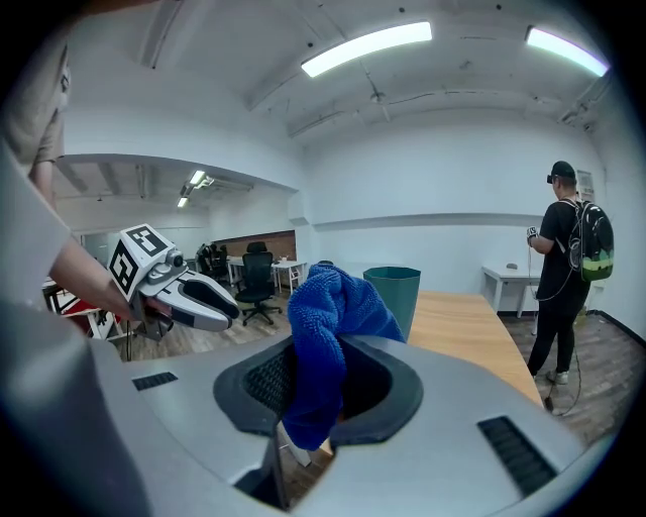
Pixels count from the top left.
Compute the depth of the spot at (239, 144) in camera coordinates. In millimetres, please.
1723 mm

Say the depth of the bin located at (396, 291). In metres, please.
0.475 m

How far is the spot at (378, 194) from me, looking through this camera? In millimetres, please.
2253 mm

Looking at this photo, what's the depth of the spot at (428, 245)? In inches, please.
80.0 in

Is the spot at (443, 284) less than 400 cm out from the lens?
yes

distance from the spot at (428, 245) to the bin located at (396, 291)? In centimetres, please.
209.8 cm

